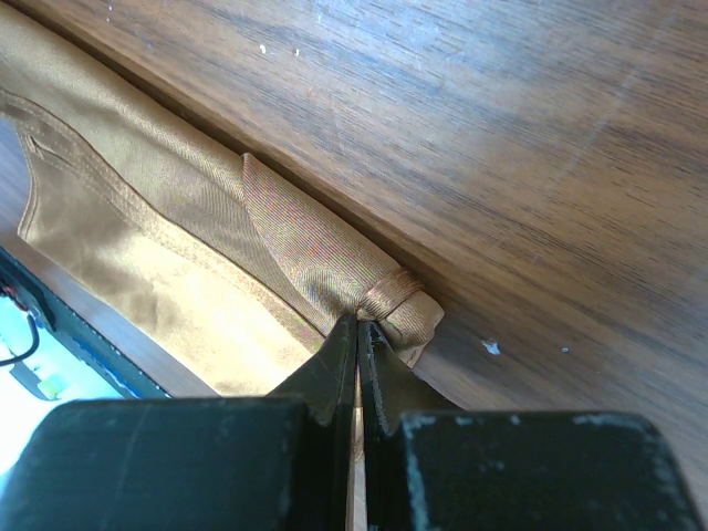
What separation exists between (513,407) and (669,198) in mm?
71

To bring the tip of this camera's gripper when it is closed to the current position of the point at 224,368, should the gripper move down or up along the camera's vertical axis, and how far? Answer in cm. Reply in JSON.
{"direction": "down", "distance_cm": 3.4}

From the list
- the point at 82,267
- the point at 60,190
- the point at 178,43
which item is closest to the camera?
the point at 178,43

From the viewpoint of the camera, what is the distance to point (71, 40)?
0.165 metres

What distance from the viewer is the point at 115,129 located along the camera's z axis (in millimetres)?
171

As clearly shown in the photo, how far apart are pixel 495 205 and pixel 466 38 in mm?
37

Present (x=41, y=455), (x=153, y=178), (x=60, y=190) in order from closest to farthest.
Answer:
(x=41, y=455)
(x=153, y=178)
(x=60, y=190)

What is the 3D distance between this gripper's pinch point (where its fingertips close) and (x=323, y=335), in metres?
0.023

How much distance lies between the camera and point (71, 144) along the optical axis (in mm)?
204

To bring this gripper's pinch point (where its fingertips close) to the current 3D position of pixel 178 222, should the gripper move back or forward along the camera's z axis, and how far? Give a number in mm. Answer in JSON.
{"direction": "forward", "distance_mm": 32}

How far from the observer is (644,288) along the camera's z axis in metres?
0.093

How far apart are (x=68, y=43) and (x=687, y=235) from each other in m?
0.208

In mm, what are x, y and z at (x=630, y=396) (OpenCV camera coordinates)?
(69, 32, 111)

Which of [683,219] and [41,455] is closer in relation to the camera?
[41,455]

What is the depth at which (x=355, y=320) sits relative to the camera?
0.442 ft

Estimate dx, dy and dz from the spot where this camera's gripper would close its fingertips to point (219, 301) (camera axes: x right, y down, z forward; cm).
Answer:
(-6.6, -0.4, 5.6)

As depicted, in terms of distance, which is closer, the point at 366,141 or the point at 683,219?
the point at 683,219

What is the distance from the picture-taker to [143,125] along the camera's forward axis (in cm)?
15.5

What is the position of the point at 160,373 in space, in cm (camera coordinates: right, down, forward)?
(-17.0, 8.5, 36.4)

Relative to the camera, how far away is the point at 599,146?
0.083 metres

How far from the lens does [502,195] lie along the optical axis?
10.0 cm

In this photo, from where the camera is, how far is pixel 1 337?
77.8 centimetres

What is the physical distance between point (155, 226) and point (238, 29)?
107 mm

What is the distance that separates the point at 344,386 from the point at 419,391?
1.5 centimetres

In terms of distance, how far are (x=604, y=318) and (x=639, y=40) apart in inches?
2.35

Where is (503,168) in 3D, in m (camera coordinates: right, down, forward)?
(0.031, -0.023, 0.097)

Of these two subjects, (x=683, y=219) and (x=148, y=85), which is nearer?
(x=683, y=219)
